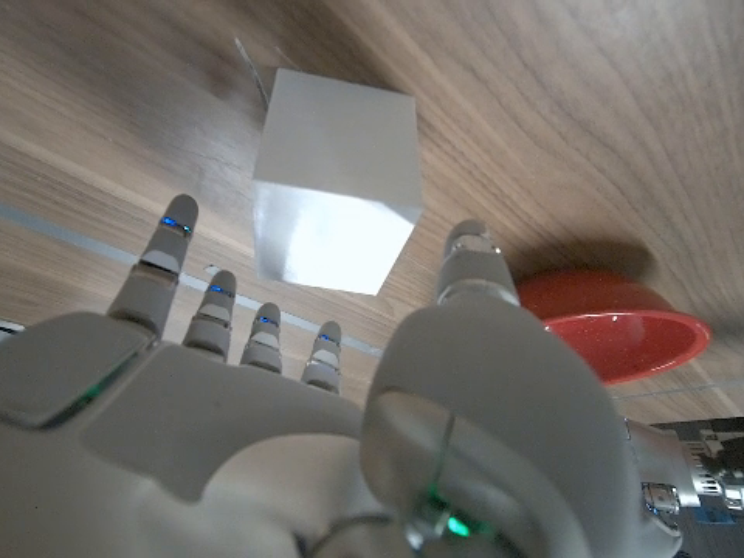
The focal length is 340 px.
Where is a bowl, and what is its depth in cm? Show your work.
Location: (614, 335)
Endpoints: (532, 279), (676, 366)
Size in pixels = sqrt((676 - 532)^2 + (366 - 279)^2) = 168 px
Actual size ≈ 13.2 cm
Distance from the camera = focal length * actual size / size in pixels = 340 * 13.2 / 168 = 26.7 cm
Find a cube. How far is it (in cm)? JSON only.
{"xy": [335, 180], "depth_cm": 12.8}
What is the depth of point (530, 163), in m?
0.190
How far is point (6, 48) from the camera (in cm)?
15.8
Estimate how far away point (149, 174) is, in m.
0.215
